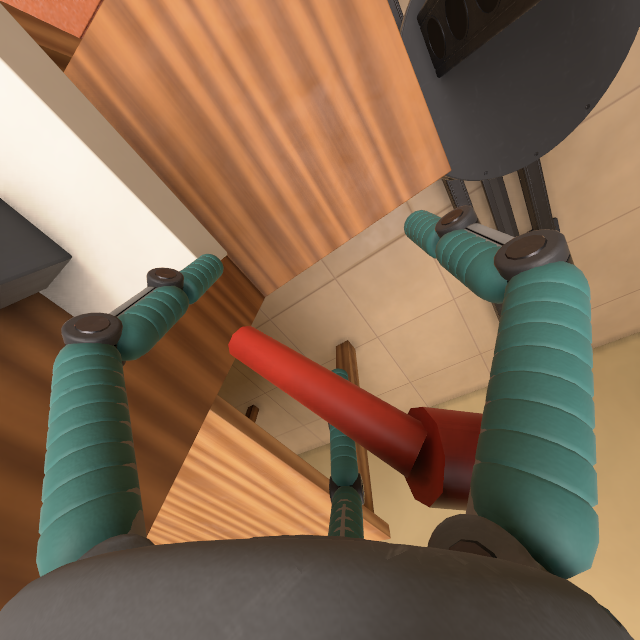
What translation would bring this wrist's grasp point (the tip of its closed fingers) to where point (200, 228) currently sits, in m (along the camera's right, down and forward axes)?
(-0.105, -0.065, 0.050)

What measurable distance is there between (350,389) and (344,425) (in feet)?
0.037

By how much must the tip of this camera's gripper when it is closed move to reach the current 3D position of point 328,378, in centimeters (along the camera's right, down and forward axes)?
(0.2, 3.5, -8.1)

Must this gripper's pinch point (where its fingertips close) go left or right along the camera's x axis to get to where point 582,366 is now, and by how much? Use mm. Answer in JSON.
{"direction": "right", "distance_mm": 47}

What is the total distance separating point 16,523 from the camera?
0.152 m

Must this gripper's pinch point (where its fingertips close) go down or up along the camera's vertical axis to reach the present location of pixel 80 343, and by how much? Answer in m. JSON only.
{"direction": "down", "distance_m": 0.022}

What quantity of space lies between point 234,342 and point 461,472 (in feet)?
0.290

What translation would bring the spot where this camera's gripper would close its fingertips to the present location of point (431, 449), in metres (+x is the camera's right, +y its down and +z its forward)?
(0.029, 0.049, -0.100)

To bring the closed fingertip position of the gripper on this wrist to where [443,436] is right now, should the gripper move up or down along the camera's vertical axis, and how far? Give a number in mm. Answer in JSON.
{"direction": "down", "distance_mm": 45}

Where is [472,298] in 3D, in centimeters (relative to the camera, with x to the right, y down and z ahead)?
(63.7, -9.0, 103.7)

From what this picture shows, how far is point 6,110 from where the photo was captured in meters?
0.148

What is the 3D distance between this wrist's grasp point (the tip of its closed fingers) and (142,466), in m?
0.218

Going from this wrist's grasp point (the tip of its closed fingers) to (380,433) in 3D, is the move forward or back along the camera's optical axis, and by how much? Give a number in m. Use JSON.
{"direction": "back", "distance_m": 0.095}

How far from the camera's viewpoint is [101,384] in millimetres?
68

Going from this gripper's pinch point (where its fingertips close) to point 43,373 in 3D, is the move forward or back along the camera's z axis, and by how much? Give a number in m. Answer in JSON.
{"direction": "forward", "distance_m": 0.028}

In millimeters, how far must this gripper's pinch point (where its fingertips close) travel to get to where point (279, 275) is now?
367

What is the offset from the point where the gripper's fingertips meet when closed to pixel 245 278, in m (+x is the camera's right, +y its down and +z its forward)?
(-0.154, -0.071, 0.345)

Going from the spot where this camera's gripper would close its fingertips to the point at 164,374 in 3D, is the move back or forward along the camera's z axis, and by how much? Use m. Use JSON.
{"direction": "forward", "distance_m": 0.107}

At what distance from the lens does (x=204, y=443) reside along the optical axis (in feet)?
1.369
